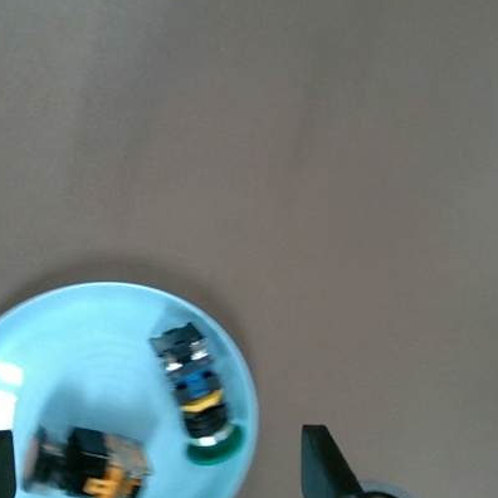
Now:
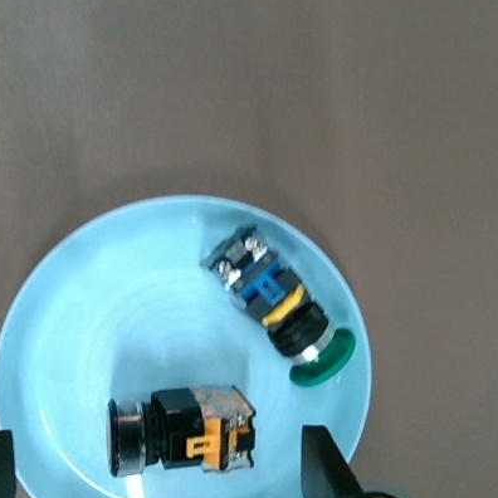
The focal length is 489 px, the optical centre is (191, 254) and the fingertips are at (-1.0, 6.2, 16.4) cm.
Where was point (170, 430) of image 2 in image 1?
[80, 467]
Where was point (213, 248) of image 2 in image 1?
[163, 332]
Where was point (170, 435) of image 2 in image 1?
[78, 471]
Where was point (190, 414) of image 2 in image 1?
[101, 460]
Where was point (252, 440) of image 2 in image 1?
[141, 494]
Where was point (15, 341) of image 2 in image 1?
out of view
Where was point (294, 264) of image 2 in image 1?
[221, 367]
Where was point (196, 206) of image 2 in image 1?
[163, 298]
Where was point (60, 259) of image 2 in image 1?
[41, 303]
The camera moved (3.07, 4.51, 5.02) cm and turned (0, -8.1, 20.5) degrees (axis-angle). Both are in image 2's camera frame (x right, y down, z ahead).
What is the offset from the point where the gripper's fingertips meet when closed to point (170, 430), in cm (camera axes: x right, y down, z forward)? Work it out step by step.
In image 1: (80, 467)
Lens distortion: small
Corrected for the turn = (80, 467) rotated by (0, 8.1, -20.5) degrees = (229, 478)
Shift in x = 229 - 170 = 59 px
Pixels from centre = 229 - 191 = 38 px
Depth = (focal length × move right - pixels from centre × move ahead) / shift = (489 × 3.07 - 38 × 5.02) / 59 = (1501.23 - 190.76) / 59 = 1310.47 / 59 = 22.2 cm
Right of the camera = (x - centre x) × depth / focal length = (170 - 191) × 22.2 / 489 = -1.0 cm
Down from the camera = (y - centre y) × depth / focal length = (430 - 254) × 22.2 / 489 = 8.0 cm
Offset = (right, down, depth) - fingertips = (-1.0, 8.0, 22.2) - (-1.0, 6.2, 16.4) = (0.0, 1.8, 5.8) cm
Between the fingers? no
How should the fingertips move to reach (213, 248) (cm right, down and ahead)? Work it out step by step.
In image 1: (163, 332)
Lens distortion: small
Corrected for the turn = (163, 332) rotated by (0, 8.1, -20.5) degrees = (260, 325)
Shift in y = 325 - 248 = 77 px
Pixels from centre = 325 - 254 = 71 px
Depth = (focal length × move down - pixels from centre × move ahead) / shift = (489 × 4.51 - 71 × 5.02) / 77 = (2205.39 - 356.42) / 77 = 1848.97 / 77 = 24.0 cm
Right of the camera = (x - centre x) × depth / focal length = (213 - 191) × 24.0 / 489 = 1.1 cm
Down from the camera = (y - centre y) × depth / focal length = (248 - 254) × 24.0 / 489 = -0.3 cm
Offset = (right, down, depth) - fingertips = (1.1, -0.3, 24.0) - (-1.0, 6.2, 16.4) = (2.1, -6.5, 7.6) cm
Between the fingers? no
